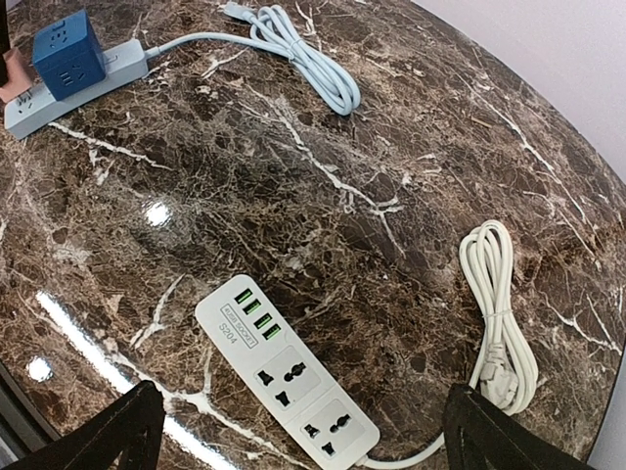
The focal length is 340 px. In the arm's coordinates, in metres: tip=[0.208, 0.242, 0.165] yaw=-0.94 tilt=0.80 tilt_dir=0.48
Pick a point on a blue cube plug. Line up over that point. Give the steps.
Blue cube plug: pixel (68, 59)
Where the gripper would land: (276, 376)
Error right in the picture ≈ -0.205 m
Error up in the picture ≈ 0.244 m
Picture right, in the arm's axes = (cos(yaw), sin(yaw)) = (cos(-0.94), sin(-0.94)) = (0.590, -0.808)
Picture up, in the arm's axes = (-sin(yaw), cos(yaw)) = (0.808, 0.590)
Move = error right × picture right + error up × picture up = -0.205 × (0.590, -0.808) + 0.244 × (0.808, 0.590) = (0.076, 0.310) m
New position = tip + move = (0.208, 0.242) + (0.076, 0.310) = (0.284, 0.552) m
Length of the move = √(0.076² + 0.310²) = 0.319 m
Already lined up (within 0.02 m)? 0.319 ≥ 0.02, so no
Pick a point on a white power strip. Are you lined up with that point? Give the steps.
White power strip: pixel (291, 384)
Where the gripper would land: (276, 376)
Error right in the picture ≈ 0.011 m
Error up in the picture ≈ -0.005 m
Picture right, in the arm's axes = (cos(yaw), sin(yaw)) = (cos(-0.94), sin(-0.94)) = (0.590, -0.808)
Picture up, in the arm's axes = (-sin(yaw), cos(yaw)) = (0.808, 0.590)
Move = error right × picture right + error up × picture up = 0.011 × (0.590, -0.808) + (-0.005) × (0.808, 0.590) = (0.002, -0.012) m
New position = tip + move = (0.208, 0.242) + (0.002, -0.012) = (0.210, 0.230) m
Length of the move = √(0.002² + (-0.012)²) = 0.012 m
Lined up (within 0.02 m)? 0.012 < 0.02, so yes
